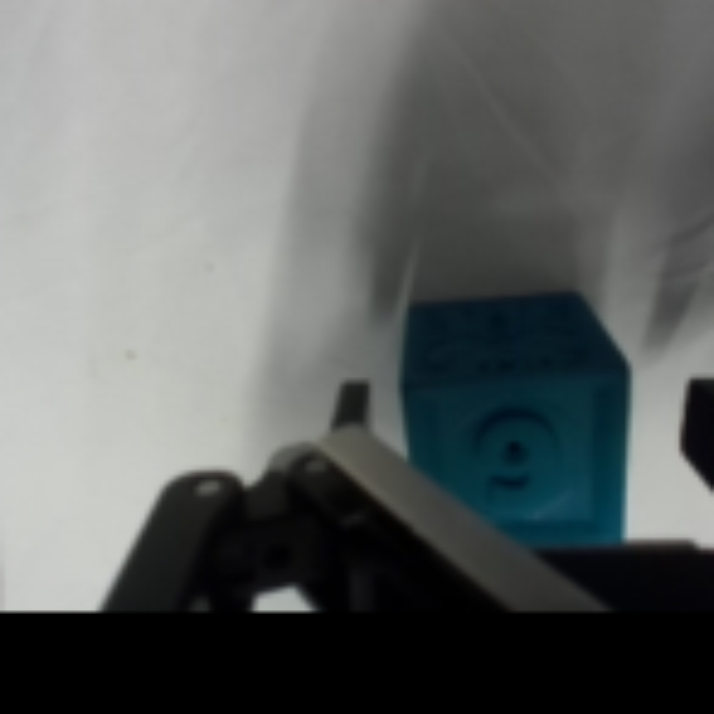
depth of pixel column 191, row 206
7.2 inches
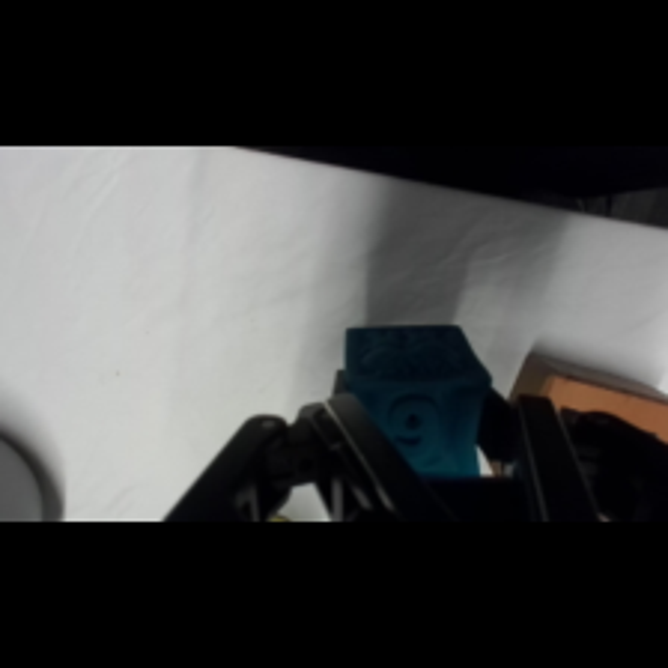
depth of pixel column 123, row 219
10.0 inches
